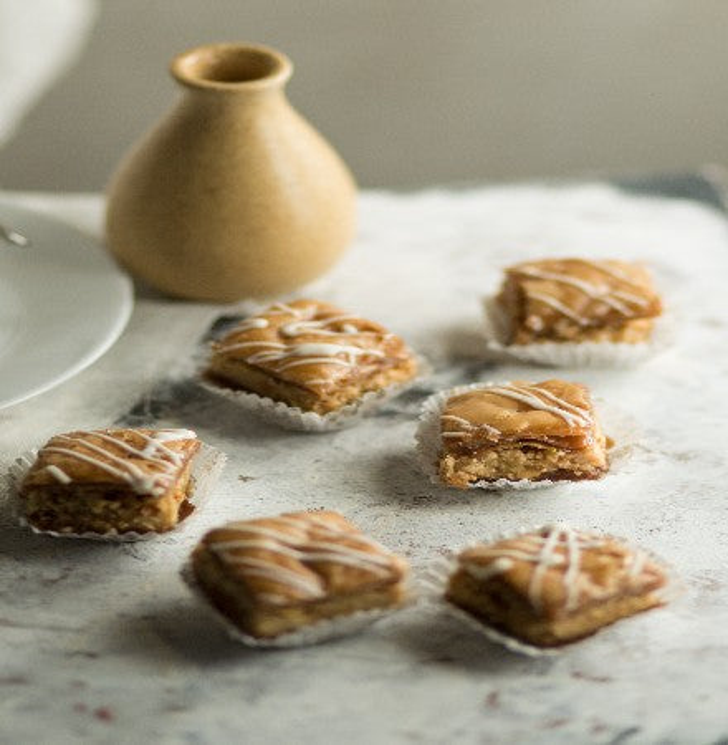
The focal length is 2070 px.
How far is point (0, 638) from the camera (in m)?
0.483
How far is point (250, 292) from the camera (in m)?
0.631
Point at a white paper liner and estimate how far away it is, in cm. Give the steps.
Location: (503, 638)
Edge pixels: (424, 598), (679, 595)
Size in pixels = sqrt((679 - 424)^2 + (598 - 595)^2) = 255 px
True size: about 6.1 cm
Distance from the camera = focal length * true size / size in pixels = 2070 * 6.1 / 255 = 49.5 cm
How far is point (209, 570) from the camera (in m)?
0.486
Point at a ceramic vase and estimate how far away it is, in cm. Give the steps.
Location: (229, 186)
Edge pixels: (209, 298), (258, 47)
Size in pixels = sqrt((258 - 209)^2 + (298 - 47)^2) = 256 px
True size: about 7.7 cm
Distance from the camera = focal length * true size / size in pixels = 2070 * 7.7 / 256 = 62.3 cm
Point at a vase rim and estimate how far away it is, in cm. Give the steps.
Location: (232, 67)
Edge pixels: (169, 67), (292, 67)
Size in pixels = 292 - 169 = 123 px
True size: about 3.7 cm
Distance from the camera = focal length * true size / size in pixels = 2070 * 3.7 / 123 = 62.3 cm
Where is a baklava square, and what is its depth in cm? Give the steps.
Location: (555, 583)
Edge pixels: (447, 588), (667, 580)
Size in pixels = sqrt((667 - 447)^2 + (588 - 580)^2) = 220 px
True size: about 5.1 cm
Distance from the camera = focal length * true size / size in pixels = 2070 * 5.1 / 220 = 48.0 cm
